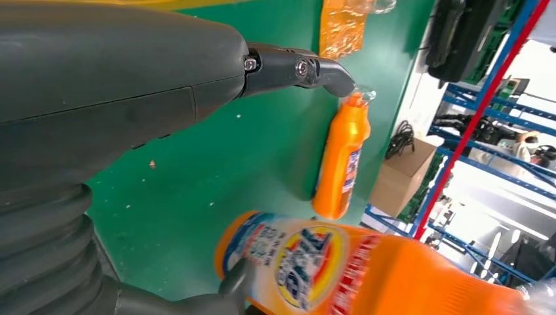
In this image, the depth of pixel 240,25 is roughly 0.28m.
